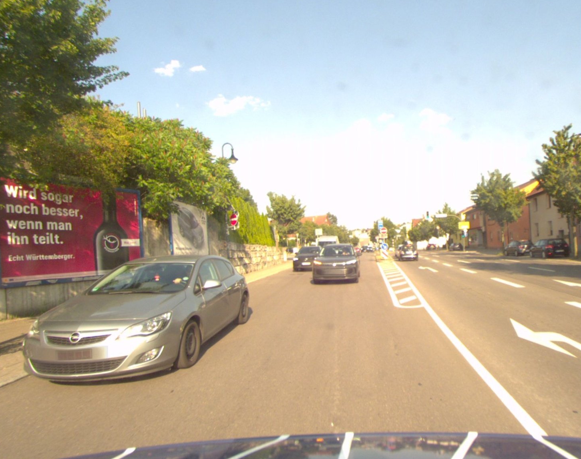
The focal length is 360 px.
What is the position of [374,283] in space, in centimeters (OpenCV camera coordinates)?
(378, 235, 1537)

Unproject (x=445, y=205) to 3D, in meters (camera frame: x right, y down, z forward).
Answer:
(29.42, -4.56, 64.62)

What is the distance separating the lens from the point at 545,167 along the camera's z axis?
21.7 m

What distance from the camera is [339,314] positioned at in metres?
8.61

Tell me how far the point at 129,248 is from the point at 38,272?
2.52m

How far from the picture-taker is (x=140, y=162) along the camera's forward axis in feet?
39.3

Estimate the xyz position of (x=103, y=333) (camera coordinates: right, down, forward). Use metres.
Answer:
(-2.02, 1.17, 4.41)

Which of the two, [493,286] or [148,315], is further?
[493,286]

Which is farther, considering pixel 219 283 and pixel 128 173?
pixel 128 173

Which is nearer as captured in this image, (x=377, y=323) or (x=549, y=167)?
(x=377, y=323)

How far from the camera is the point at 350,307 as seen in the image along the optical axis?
9548 mm

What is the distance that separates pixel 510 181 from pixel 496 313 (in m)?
31.4

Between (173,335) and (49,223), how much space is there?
7.87 metres

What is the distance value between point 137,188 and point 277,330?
9.17m

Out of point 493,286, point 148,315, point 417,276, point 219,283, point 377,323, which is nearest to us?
point 148,315

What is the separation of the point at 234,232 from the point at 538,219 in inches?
1221

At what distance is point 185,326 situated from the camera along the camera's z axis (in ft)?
16.1

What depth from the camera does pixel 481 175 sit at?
35.7 m

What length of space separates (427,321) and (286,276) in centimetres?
1347

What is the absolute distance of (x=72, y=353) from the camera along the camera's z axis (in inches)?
165

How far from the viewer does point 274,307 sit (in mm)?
10267

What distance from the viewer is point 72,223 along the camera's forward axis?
11262 millimetres

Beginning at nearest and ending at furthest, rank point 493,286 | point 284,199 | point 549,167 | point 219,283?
point 219,283 → point 493,286 → point 549,167 → point 284,199
